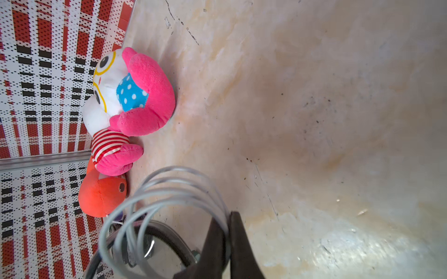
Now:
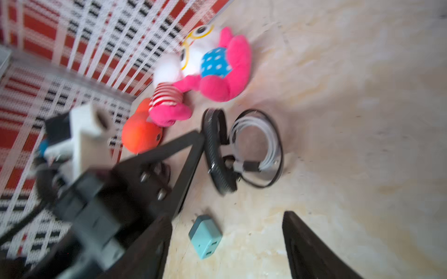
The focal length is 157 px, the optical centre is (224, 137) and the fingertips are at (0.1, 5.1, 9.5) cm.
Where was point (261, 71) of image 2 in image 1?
[183, 78]
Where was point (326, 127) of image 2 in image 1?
[259, 117]
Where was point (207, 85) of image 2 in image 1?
[127, 124]
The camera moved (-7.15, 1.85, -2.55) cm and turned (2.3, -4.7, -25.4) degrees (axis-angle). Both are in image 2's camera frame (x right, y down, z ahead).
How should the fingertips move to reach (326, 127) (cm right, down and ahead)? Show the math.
Same point in image 1: (259, 117)
Lens distortion: small
With the camera's turn undone = (259, 117) rotated by (-2.3, 4.7, 25.4) degrees = (276, 143)
Disparity in x = 276 − 326 = -50 px
Pixels from centre = 276 − 224 = 52 px
Depth = (focal length × move right − pixels from centre × move ahead) / disparity = (157 × (-7.15) − 52 × (-2.55)) / (-50) = (-1122.55 − (-132.6)) / (-50) = -989.95 / (-50) = 19.8 cm
Right of the camera = (x − centre x) × depth / focal length = (326 − 224) × 19.8 / 157 = 12.9 cm
Down from the camera = (y − centre y) × depth / focal length = (127 − 137) × 19.8 / 157 = -1.3 cm
From the fingertips = (right, down, depth) − fingertips = (12.9, -1.3, 19.8) − (0.1, 5.1, 9.5) = (12.8, -6.4, 10.3) cm
If I closed now, would that point be between the fingertips? no
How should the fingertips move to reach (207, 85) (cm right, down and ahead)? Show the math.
Same point in image 1: (127, 124)
Lens distortion: small
With the camera's turn undone = (127, 124) rotated by (-2.3, 4.7, 25.4) degrees = (157, 95)
Disparity in x = 157 − 207 = -50 px
Pixels from centre = 157 − 224 = -67 px
Depth = (focal length × move right − pixels from centre × move ahead) / disparity = (157 × (-7.15) − (-67) × (-2.55)) / (-50) = (-1122.55 − 170.85) / (-50) = -1293.4 / (-50) = 25.9 cm
Right of the camera ≈ -2.8 cm
Down from the camera ≈ -7.9 cm
From the fingertips = (right, down, depth) − fingertips = (-2.8, -7.9, 25.9) − (0.1, 5.1, 9.5) = (-2.9, -13.0, 16.4) cm
If I closed now, would that point be between the fingertips? no
